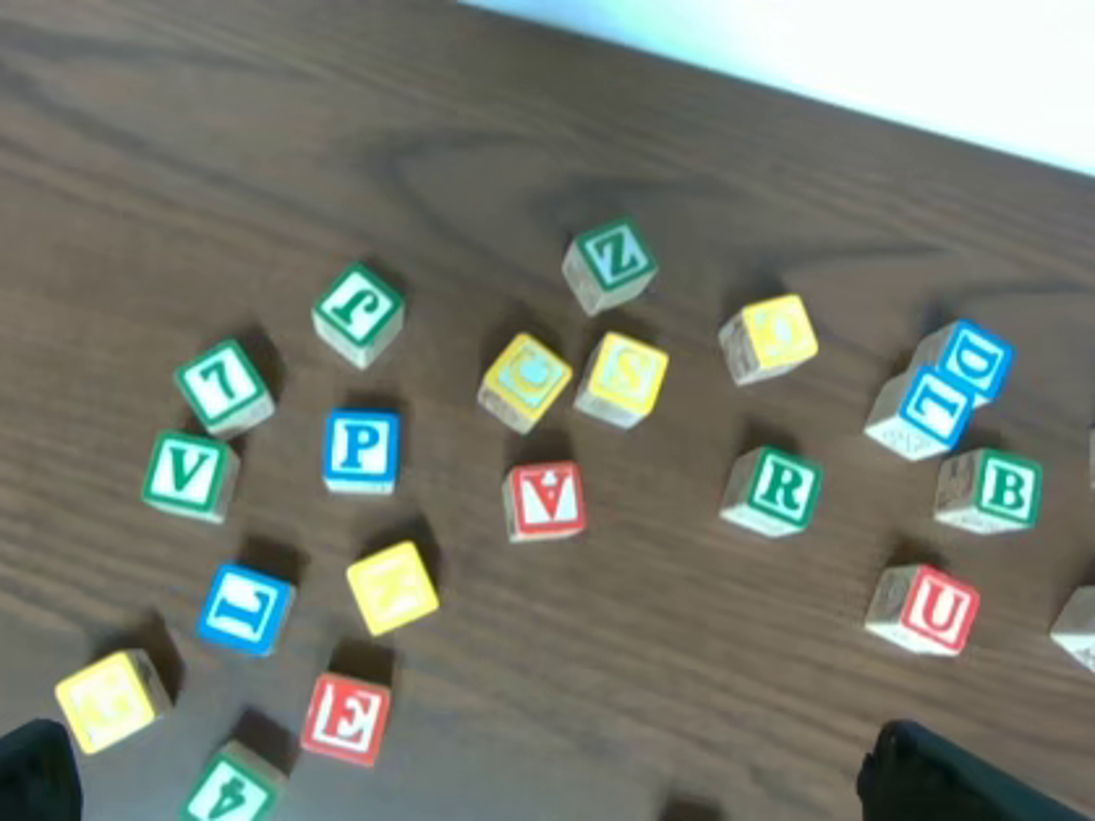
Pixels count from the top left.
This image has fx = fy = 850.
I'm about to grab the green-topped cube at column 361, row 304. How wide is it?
It measures about 3.4 centimetres.
